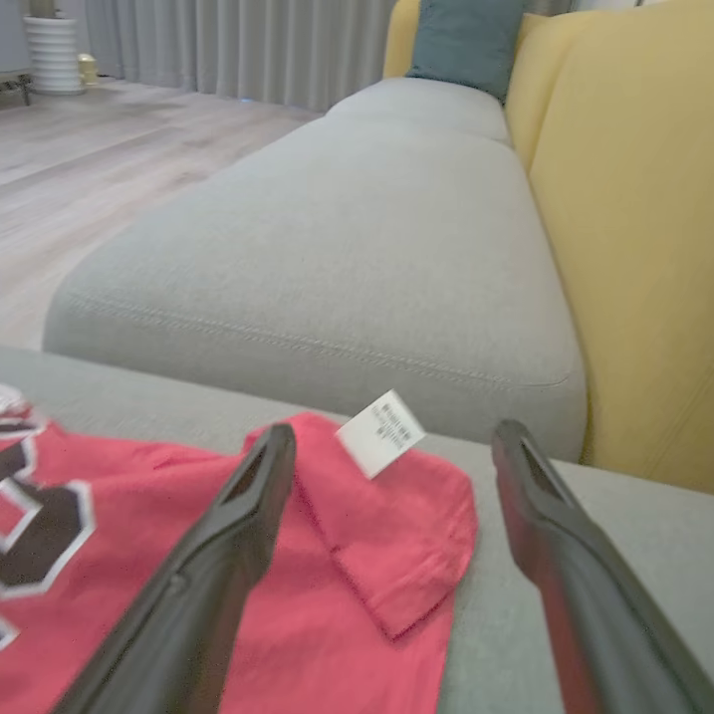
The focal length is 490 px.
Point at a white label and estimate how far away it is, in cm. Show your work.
Pixel: (378, 431)
Opposite edges: (351, 456), (410, 411)
Size in pixels = √((410 − 351)² + (456 − 411)²) = 74 px
Real size ≈ 3.3 cm
Distance = focal length × real size ÷ size in pixels = 490 × 3.3 ÷ 74 = 21.9 cm
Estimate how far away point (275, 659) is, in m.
0.179
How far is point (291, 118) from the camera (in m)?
2.943
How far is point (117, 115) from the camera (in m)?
2.446
